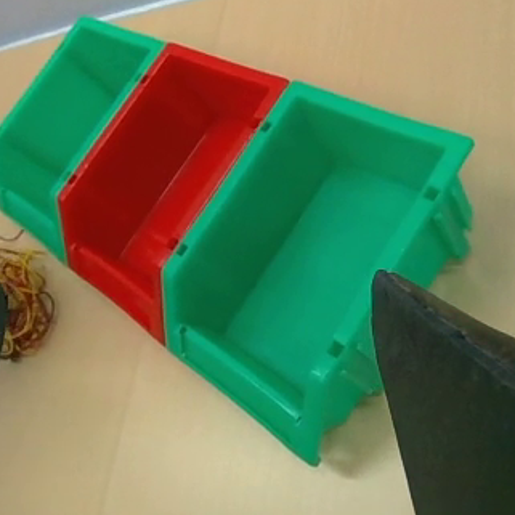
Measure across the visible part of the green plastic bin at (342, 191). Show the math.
Real size ≈ 18.4 cm
Opposite edges: (226, 394), (414, 120)
Apparent size = √((414 − 226)² + (394 − 120)²) = 332 px
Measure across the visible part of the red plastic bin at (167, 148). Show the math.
Real size ≈ 17.8 cm
Opposite edges: (102, 290), (212, 57)
Apparent size = √((212 − 102)² + (290 − 57)²) = 258 px
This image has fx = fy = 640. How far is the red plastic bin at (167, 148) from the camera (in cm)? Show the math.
Distance = focal length × real size ÷ apparent size = 640 × 17.8 ÷ 258 = 44.2 cm
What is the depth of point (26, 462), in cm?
45.3
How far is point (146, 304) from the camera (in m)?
0.410
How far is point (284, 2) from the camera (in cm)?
54.1
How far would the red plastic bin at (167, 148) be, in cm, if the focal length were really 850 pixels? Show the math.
Distance = focal length × real size ÷ apparent size = 850 × 17.8 ÷ 258 = 58.6 cm
